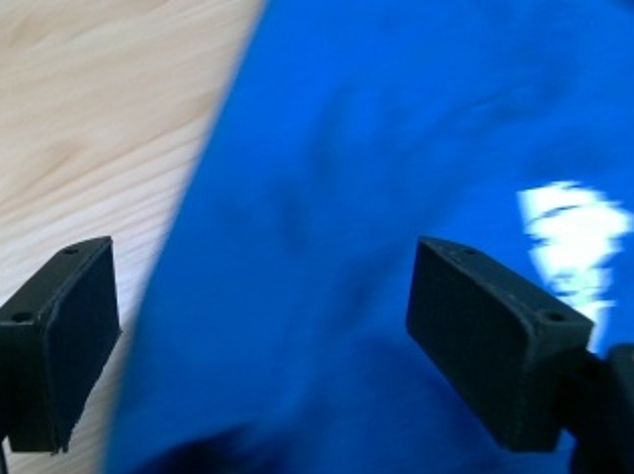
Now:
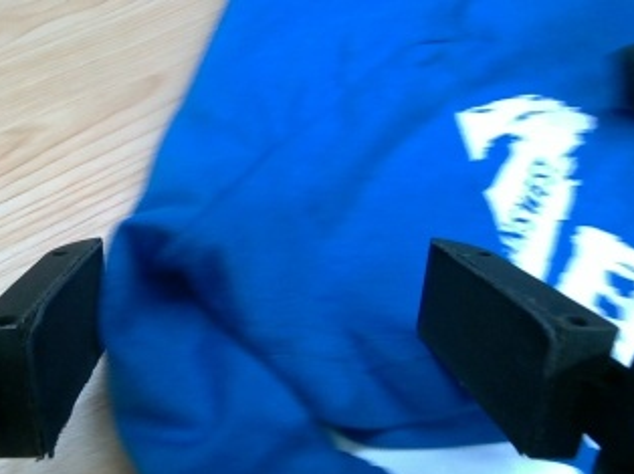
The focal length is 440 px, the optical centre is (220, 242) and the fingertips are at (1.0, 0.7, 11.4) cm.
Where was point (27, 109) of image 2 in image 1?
[73, 123]
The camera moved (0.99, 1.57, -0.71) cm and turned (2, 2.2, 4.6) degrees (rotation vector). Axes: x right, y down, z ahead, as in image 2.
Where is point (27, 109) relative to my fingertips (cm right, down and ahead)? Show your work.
Match in image 1: (73, 123)
Lens distortion: small
Without the rotation = (73, 123) rotated by (-2, -2.2, -4.6) degrees = (47, 151)
Parallax in y = 151 - 109 = 42 px
Pixels from centre = 151 - 242 = -91 px
Depth = (focal length * move down - pixels from centre * move ahead) / parallax = (440 * 1.57 - (-91) * (-0.71)) / 42 = (690.8 - 64.61) / 42 = 626.19 / 42 = 14.9 cm
Right of the camera = (x - centre x) * depth / focal length = (27 - 220) * 14.9 / 440 = -6.5 cm
Down from the camera = (y - centre y) * depth / focal length = (109 - 242) * 14.9 / 440 = -4.5 cm
From the fingertips = (right, down, depth) - fingertips = (-6.5, -4.5, 14.9) - (1.0, 0.7, 11.4) = (-7.5, -5.2, 3.5) cm
Between the fingers? no
